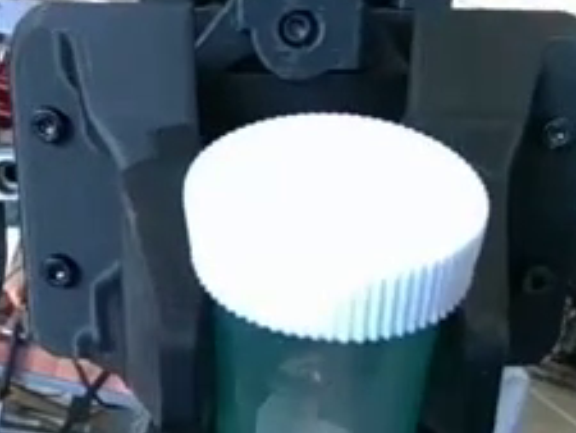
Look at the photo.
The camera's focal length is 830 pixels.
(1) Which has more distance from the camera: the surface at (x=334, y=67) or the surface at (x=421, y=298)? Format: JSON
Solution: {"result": "surface at (x=334, y=67)"}
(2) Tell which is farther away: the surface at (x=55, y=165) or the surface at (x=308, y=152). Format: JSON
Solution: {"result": "surface at (x=55, y=165)"}
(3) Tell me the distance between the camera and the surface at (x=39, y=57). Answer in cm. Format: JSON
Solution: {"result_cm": 14.8}
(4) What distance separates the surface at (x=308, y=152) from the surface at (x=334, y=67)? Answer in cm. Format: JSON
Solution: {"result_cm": 7.5}
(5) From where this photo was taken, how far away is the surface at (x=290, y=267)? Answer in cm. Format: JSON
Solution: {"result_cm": 7.5}
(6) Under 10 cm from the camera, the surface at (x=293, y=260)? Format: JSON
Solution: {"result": true}
